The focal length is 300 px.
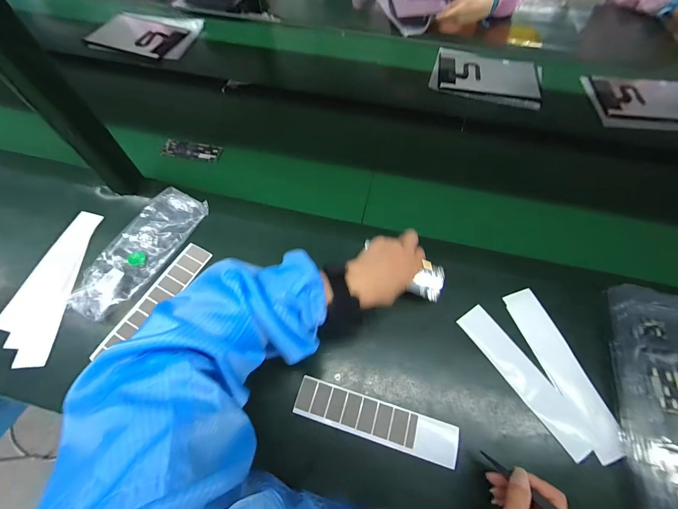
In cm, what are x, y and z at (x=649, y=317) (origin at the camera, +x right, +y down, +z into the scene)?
(44.5, 9.0, 42.8)

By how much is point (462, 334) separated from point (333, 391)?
210 millimetres

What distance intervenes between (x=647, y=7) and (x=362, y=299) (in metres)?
1.498

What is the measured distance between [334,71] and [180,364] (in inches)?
44.98

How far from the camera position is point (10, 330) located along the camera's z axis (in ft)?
1.488

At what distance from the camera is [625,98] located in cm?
77.1

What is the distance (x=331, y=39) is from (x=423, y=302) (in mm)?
954

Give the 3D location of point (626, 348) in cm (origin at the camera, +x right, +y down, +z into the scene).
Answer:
(39.2, 12.8, 40.7)

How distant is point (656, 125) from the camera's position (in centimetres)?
79.3

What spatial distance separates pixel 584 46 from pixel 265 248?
1.392 m

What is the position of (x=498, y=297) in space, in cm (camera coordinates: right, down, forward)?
(25.6, 7.0, 47.8)

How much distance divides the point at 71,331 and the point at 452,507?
580mm

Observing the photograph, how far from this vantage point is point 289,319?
0.923 feet

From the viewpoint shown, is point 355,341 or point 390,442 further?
point 355,341

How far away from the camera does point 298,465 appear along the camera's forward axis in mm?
397

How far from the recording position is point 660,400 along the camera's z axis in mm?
376

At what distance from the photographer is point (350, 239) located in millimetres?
548

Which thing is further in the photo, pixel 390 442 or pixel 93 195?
pixel 93 195

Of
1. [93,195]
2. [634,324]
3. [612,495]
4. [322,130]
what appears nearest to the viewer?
[612,495]

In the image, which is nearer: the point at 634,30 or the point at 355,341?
the point at 355,341

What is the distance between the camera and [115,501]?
0.526 feet

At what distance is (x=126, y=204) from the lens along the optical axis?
555 millimetres

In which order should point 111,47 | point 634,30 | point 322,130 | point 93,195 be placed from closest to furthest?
1. point 93,195
2. point 322,130
3. point 111,47
4. point 634,30
